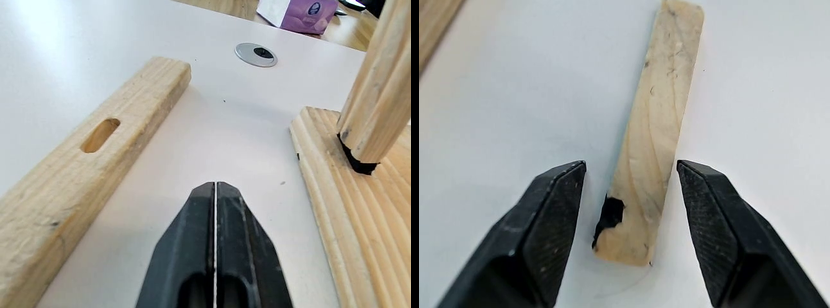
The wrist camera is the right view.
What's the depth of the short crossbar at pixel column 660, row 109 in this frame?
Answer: roughly 10.3 centimeters
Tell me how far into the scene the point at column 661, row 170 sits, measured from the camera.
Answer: roughly 9.7 centimeters
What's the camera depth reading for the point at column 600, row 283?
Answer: roughly 9.1 centimeters
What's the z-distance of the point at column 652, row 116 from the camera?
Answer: roughly 10.2 centimeters
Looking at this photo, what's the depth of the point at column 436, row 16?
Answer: roughly 9.9 centimeters
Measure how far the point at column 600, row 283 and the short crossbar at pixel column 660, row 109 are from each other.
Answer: roughly 9.0 centimeters
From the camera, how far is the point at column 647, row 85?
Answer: roughly 10.4 centimeters
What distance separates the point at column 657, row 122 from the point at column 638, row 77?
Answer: roughly 3.2 centimeters
